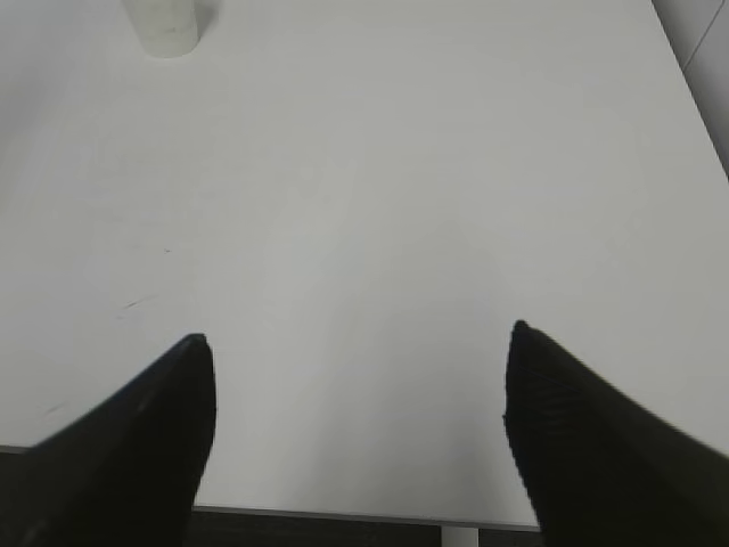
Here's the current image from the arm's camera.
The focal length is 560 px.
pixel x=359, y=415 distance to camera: 34 centimeters
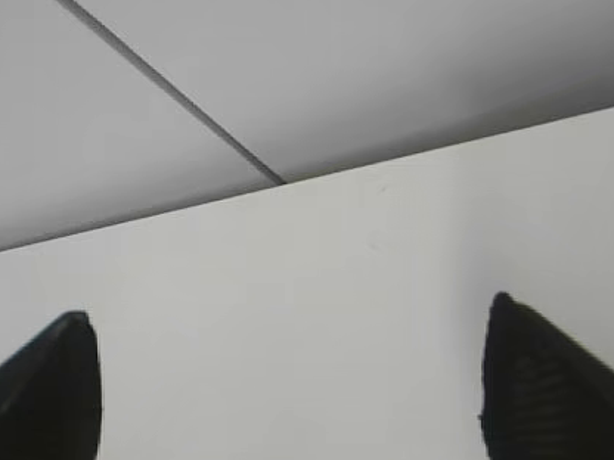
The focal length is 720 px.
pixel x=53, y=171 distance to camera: 35 centimeters
